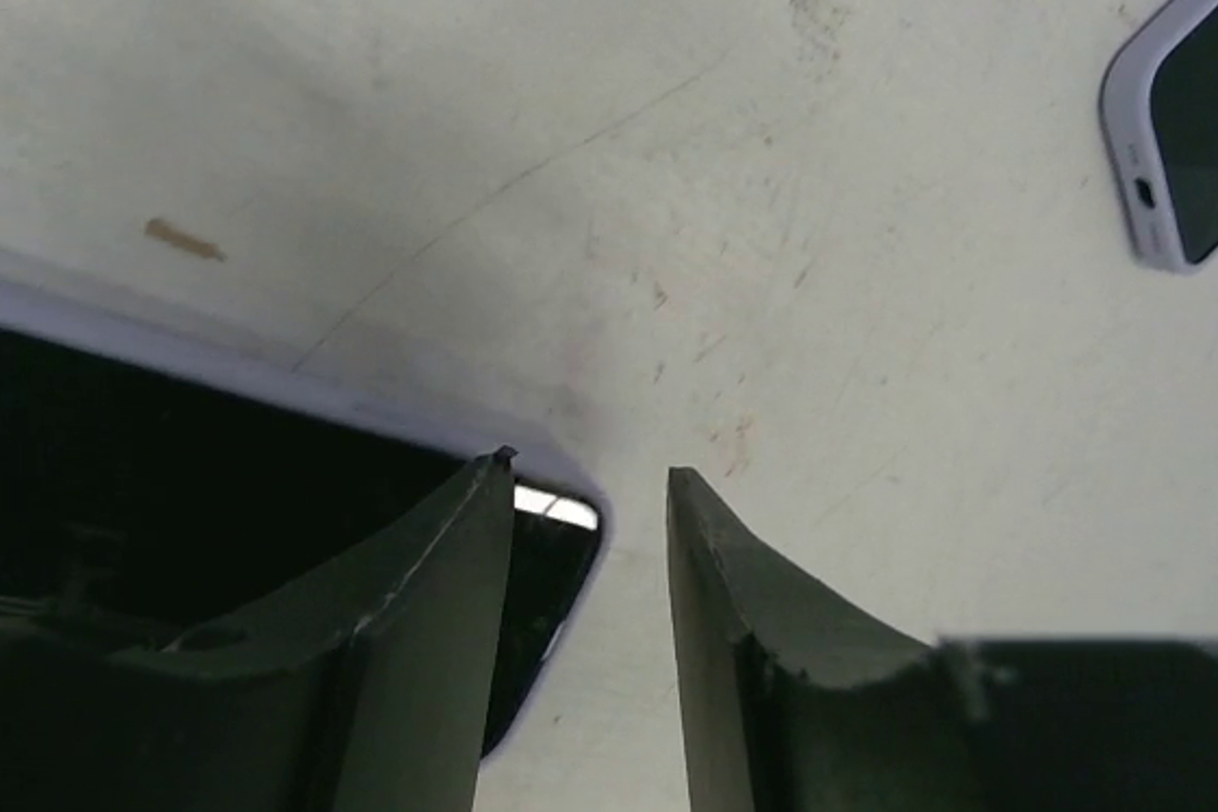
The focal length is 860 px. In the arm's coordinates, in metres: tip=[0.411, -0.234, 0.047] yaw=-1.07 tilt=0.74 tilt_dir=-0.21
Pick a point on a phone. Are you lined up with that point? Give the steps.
Phone: at (1210, 90)
Spot straight below the gripper: (513, 421)
Error right in the picture ≈ 0.198 m
Error up in the picture ≈ 0.065 m
Picture right, in the arm's axes = (cos(yaw), sin(yaw)) = (cos(-1.07), sin(-1.07)) = (0.480, -0.877)
Picture up, in the arm's axes = (-sin(yaw), cos(yaw)) = (0.877, 0.480)
Move = error right × picture right + error up × picture up = 0.198 × (0.480, -0.877) + 0.065 × (0.877, 0.480) = (0.152, -0.142) m
Goal = tip + move = (0.411, -0.234) + (0.152, -0.142) = (0.563, -0.376) m
Length of the move = √(0.152² + (-0.142)²) = 0.208 m
Lined up (within 0.02 m)? 0.208 ≥ 0.02, so no
